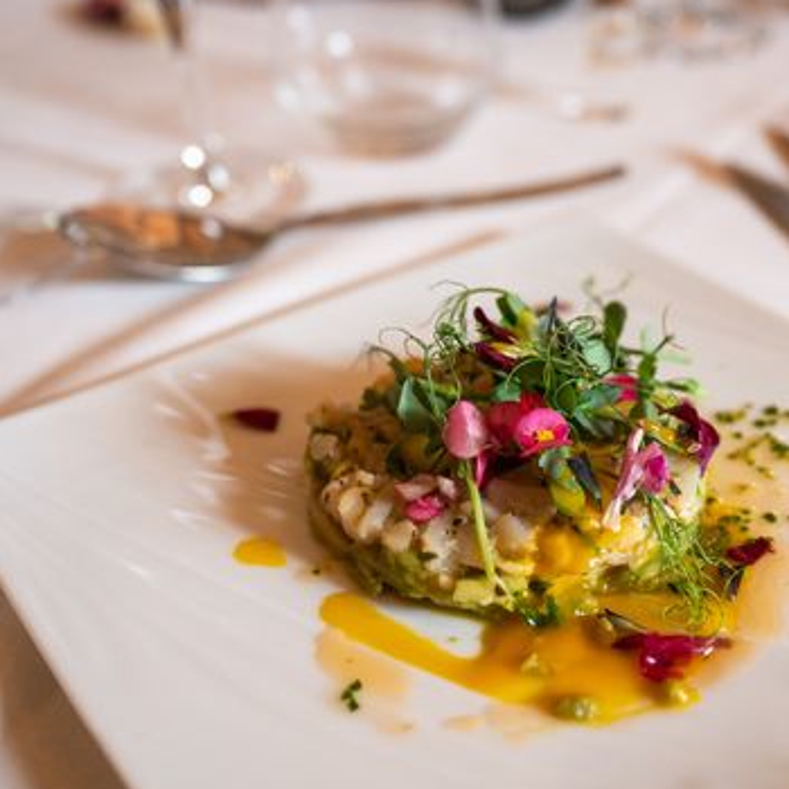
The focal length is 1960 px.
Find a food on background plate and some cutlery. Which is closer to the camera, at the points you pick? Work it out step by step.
Food on background plate: at (546, 506), depth ≈ 43.7 cm
Cutlery: at (246, 242), depth ≈ 57.5 cm
Depths: 43.7 < 57.5
Closer: food on background plate
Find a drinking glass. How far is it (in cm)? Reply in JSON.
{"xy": [384, 16], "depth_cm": 65.9}
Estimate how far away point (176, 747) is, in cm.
40.7
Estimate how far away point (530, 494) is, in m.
0.44
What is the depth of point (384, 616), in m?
0.44
